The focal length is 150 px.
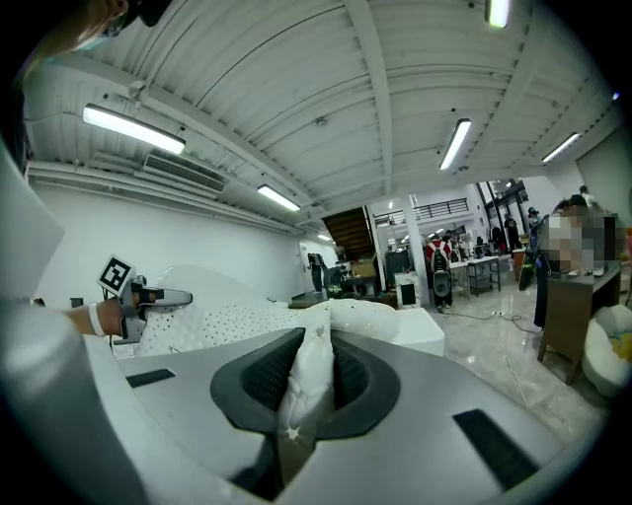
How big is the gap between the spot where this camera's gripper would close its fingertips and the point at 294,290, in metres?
4.88

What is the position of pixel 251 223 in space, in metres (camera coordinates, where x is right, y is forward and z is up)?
(-1.505, 3.443, 0.756)

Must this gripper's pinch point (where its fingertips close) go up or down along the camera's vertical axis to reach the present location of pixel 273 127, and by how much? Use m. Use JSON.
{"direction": "up", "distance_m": 1.583}

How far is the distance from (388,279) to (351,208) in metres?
2.06

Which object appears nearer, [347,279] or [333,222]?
[347,279]

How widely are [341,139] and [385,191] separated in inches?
79.40

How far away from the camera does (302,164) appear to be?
2.24 meters

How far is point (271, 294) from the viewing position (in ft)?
12.62

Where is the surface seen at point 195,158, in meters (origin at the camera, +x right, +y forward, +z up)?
(-1.529, 1.434, 1.247)

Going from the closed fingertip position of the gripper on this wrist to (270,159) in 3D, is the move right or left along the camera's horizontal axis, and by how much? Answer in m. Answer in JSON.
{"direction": "left", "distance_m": 0.637}

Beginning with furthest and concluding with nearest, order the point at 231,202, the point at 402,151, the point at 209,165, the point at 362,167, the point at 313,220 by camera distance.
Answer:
the point at 313,220, the point at 231,202, the point at 362,167, the point at 402,151, the point at 209,165

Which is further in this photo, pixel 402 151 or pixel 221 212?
pixel 221 212

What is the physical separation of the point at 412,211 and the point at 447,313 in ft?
7.58

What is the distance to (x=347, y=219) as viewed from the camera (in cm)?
448.1

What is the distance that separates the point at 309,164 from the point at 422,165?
2296 mm

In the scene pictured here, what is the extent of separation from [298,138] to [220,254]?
2542 millimetres

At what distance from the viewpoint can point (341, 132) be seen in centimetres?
165.9

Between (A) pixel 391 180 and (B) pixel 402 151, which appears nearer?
(B) pixel 402 151

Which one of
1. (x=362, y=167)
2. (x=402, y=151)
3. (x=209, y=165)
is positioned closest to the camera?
(x=209, y=165)

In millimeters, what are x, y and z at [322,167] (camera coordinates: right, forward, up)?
(159, 2398, 1530)

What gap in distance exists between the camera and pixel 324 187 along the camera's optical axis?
3.11 m

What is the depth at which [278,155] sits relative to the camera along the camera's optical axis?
1949 millimetres

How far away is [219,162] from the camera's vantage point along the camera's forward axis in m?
1.78

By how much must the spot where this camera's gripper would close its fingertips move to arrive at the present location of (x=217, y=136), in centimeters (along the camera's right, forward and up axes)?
(-102.6, 109.6, 133.1)

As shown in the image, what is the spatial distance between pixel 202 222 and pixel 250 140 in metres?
1.84

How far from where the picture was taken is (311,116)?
54.32 inches

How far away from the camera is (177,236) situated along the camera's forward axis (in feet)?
6.66
